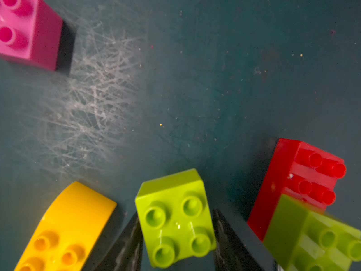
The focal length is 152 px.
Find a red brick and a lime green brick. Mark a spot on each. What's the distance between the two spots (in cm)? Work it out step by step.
Red brick: at (293, 173), depth: about 9.5 cm
Lime green brick: at (174, 225), depth: about 7.3 cm
Gap in the image plane: about 7.6 cm
Depth gap = 9.5 - 7.3 = 2.2 cm
Distance = sqrt(gap in the image plane^2 + depth gap^2) = sqrt(7.6^2 + 2.2^2) = 7.9 cm
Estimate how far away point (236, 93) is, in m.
0.109
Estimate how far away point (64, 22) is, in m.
0.099
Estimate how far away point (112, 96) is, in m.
0.103
